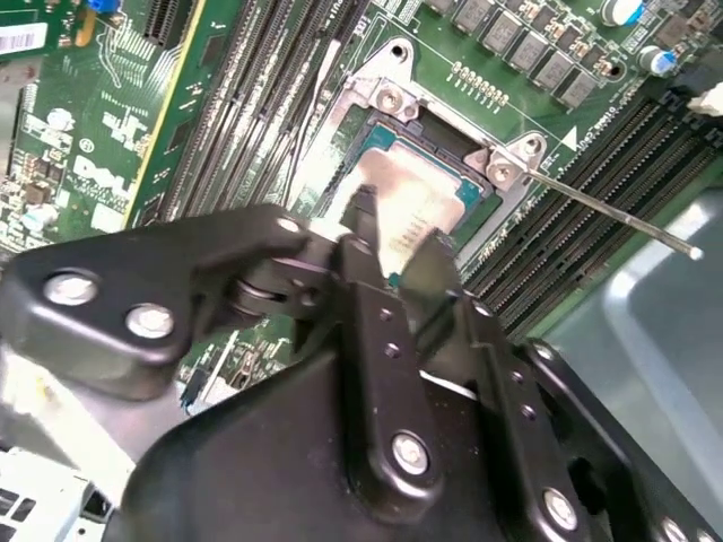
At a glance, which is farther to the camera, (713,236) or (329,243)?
(713,236)

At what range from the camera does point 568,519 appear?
0.065 m

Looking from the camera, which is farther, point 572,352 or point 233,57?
point 572,352

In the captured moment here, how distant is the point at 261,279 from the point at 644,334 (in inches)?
5.43

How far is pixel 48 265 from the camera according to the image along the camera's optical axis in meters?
0.065

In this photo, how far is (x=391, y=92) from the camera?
0.478 ft

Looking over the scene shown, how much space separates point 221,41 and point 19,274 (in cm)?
10.3

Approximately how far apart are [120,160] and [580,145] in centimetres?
16.8

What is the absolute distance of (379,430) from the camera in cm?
6.3

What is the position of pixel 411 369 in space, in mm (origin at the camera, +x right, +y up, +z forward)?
(9, -18, 79)

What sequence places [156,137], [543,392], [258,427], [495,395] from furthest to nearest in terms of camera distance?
[156,137]
[543,392]
[495,395]
[258,427]

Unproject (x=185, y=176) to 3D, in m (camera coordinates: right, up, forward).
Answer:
(-0.065, 0.034, 0.167)

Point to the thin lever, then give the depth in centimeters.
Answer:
[611, 215], 11.4 centimeters

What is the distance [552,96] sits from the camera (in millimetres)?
145

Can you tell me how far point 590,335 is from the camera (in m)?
0.179

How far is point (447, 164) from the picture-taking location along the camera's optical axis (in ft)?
0.519

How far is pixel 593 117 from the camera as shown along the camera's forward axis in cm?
14.9

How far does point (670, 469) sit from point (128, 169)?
208 mm
